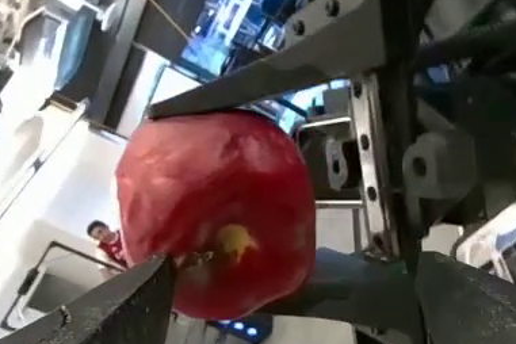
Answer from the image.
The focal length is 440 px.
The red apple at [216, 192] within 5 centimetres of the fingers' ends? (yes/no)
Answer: Yes
